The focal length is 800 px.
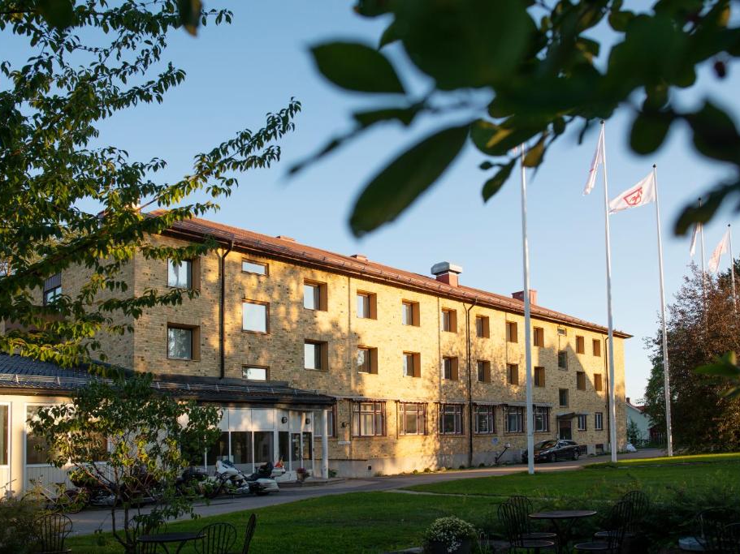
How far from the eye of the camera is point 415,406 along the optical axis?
39.4 m

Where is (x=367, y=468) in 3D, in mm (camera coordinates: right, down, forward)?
(-109, 8419, 35283)

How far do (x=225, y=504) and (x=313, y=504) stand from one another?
10.7 ft

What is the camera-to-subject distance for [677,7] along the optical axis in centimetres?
99

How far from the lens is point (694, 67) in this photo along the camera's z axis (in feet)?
2.91

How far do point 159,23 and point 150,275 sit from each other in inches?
739

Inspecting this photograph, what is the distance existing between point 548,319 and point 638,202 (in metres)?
17.6

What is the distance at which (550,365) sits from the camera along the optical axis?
164 feet

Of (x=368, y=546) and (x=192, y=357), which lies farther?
(x=192, y=357)

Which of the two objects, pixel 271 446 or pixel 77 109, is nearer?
pixel 77 109

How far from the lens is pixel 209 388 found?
28045mm

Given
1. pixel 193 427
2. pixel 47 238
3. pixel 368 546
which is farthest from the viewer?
pixel 368 546

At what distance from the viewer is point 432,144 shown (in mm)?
780

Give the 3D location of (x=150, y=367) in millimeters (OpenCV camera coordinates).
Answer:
(-7627, 3136, 27828)

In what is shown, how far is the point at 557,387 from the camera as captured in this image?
50.7 metres

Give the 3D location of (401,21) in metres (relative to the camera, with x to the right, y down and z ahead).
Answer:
(0.02, -0.20, 0.62)

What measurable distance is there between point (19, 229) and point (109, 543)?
6613 mm

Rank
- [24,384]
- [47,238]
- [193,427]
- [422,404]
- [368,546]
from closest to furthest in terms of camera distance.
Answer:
[47,238] < [193,427] < [368,546] < [24,384] < [422,404]

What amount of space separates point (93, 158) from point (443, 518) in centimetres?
696

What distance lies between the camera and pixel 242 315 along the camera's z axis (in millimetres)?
31445

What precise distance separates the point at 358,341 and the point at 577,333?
22.7 metres

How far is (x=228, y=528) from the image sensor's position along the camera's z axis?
15.4 meters

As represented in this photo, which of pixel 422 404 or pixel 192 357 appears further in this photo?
pixel 422 404
